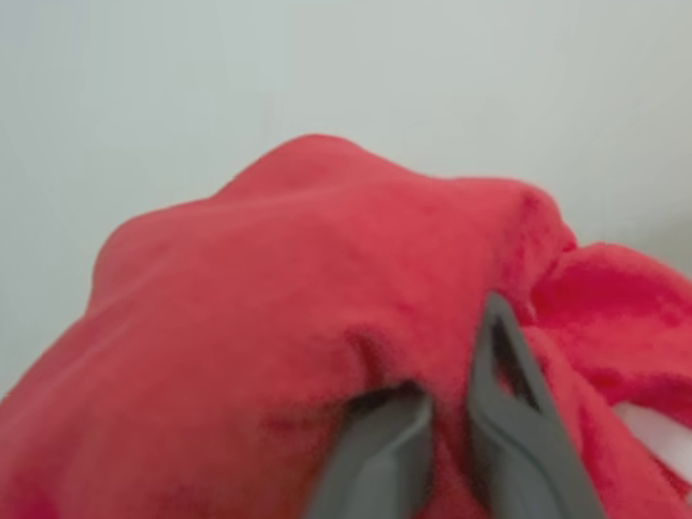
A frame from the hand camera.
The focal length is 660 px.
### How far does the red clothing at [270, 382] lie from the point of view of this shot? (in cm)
9 centimeters

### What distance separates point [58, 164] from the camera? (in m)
0.51 meters

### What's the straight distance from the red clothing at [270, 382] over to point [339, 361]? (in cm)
1 centimeter

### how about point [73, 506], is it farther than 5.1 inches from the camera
No

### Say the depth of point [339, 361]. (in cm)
9 centimeters

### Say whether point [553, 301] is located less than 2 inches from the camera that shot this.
No

